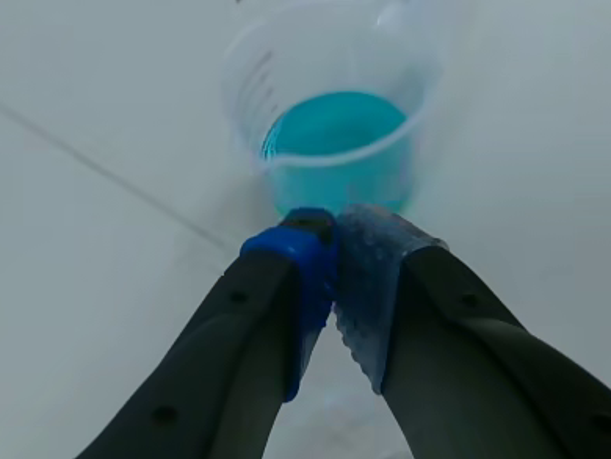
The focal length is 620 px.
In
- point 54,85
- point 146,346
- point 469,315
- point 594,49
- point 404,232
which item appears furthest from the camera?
point 54,85

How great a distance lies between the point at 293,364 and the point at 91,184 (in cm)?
28.3

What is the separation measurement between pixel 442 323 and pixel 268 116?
23.8 centimetres

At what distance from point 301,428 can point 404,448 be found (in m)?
0.046

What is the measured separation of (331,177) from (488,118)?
0.114 meters

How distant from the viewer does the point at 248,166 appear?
1.143ft

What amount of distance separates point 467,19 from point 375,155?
0.501 feet

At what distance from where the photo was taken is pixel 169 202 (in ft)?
1.138

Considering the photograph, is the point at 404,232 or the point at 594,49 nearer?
the point at 404,232

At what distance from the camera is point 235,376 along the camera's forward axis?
77 mm

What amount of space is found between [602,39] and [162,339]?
0.287 m

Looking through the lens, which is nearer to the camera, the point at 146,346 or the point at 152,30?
the point at 146,346

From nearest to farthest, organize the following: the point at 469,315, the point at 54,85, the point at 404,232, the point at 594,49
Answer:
the point at 469,315 < the point at 404,232 < the point at 594,49 < the point at 54,85

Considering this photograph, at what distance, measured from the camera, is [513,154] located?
12.68 inches

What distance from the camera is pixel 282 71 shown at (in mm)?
305

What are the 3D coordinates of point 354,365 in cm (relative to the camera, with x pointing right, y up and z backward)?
(2.3, -6.3, -29.0)

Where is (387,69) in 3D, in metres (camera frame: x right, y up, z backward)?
(0.040, 0.078, -0.302)

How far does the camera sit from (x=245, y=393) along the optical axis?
3.20 inches

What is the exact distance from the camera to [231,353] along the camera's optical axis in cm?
8.0

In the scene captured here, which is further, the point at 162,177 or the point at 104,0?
the point at 104,0

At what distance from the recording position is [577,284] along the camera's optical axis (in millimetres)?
288

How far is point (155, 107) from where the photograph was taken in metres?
0.379

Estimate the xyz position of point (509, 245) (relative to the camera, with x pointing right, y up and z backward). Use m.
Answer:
(0.098, -0.007, -0.302)
